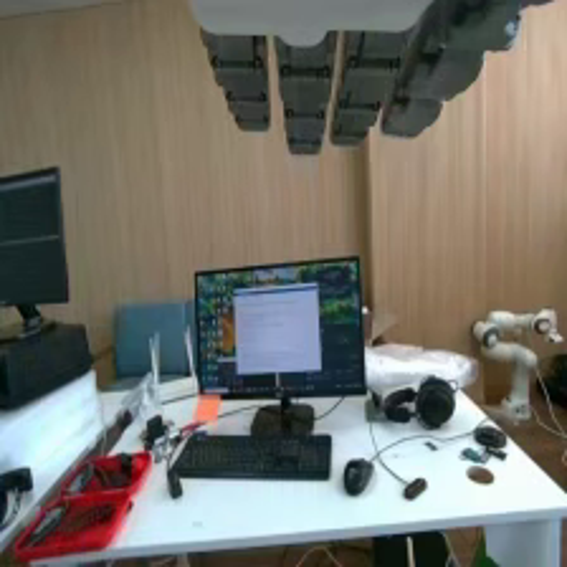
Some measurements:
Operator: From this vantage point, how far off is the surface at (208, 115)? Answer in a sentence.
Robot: Its depth is about 2.67 m.
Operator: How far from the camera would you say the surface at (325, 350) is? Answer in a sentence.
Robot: The surface at (325, 350) sits about 1.07 m away.
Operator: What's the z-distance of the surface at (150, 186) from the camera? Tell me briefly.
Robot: Somewhere near 2.71 m.
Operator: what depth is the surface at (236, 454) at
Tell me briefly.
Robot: About 0.98 m.
